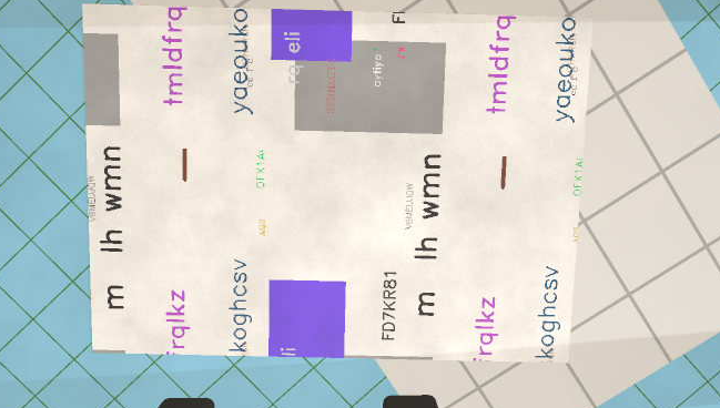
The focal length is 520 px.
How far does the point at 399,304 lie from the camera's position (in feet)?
1.06

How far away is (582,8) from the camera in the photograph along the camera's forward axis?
11.98 inches

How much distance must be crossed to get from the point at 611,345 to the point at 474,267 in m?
0.10

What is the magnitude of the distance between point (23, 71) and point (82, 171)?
0.218ft

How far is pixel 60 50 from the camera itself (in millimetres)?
301

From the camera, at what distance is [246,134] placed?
1.012ft

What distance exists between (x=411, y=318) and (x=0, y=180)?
0.26 m

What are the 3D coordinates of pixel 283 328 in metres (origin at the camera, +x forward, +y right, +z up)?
(0.322, -0.047, -0.078)

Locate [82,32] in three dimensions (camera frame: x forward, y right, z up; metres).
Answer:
(0.300, -0.162, 0.100)

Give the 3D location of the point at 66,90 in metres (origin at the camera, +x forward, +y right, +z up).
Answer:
(0.304, -0.173, 0.067)

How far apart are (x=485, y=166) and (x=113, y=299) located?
0.24m

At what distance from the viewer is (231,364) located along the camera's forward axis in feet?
1.07

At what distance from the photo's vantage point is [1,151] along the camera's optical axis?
30.7cm

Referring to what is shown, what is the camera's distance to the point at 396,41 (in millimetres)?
304

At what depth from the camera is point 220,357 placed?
324mm

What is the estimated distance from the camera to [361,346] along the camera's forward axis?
0.33 meters

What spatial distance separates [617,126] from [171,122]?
26.6cm
